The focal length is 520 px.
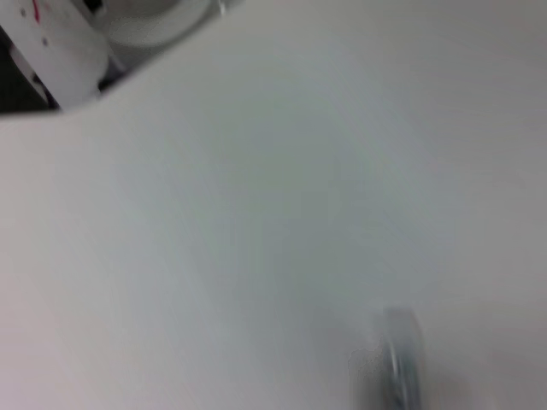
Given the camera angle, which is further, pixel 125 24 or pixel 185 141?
pixel 125 24

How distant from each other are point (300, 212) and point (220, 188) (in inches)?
1.45

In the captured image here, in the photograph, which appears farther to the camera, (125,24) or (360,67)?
(125,24)

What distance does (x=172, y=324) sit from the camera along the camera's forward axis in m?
0.22

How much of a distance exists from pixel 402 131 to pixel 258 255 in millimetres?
86

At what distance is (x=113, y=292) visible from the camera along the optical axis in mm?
223

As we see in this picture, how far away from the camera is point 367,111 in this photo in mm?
236

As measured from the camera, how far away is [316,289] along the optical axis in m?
0.22

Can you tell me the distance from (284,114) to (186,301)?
0.09 meters

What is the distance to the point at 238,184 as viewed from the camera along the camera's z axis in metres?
0.23

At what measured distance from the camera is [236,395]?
0.713ft

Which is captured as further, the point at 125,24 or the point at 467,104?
the point at 125,24

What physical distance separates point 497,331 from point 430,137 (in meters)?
0.09

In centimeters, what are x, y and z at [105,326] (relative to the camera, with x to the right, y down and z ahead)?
(-7.3, 5.1, 22.0)

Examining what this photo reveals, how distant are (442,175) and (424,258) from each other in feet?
0.13

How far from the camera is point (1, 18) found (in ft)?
2.41

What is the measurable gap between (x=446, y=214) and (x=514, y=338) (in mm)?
59

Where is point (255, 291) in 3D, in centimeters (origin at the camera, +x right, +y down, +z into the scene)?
(-1.0, 3.7, 22.4)

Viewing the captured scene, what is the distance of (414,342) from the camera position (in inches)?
8.72

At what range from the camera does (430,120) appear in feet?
0.78

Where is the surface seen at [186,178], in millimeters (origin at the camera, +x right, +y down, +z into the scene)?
(-41, -13, 230)
